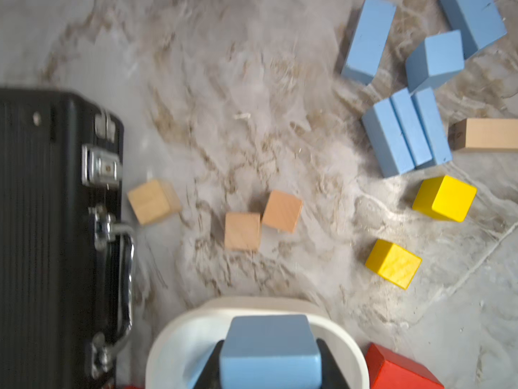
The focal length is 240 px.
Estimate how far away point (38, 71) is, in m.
0.233
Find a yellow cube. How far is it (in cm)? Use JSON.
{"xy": [445, 196], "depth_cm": 20.3}
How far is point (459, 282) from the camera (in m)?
0.236
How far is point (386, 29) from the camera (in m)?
0.214
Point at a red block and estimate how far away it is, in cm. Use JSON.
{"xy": [402, 380], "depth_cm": 20.9}
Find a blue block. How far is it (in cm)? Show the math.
Position in the image: (377, 14)
Edge pixels: (353, 35), (384, 45)
Size in the image = √((384 - 353)² + (45 - 35)²) = 33 px
True size ≈ 3.0 cm
Distance = focal length × true size / size in the image = 240 × 3.0 / 33 = 21.8 cm
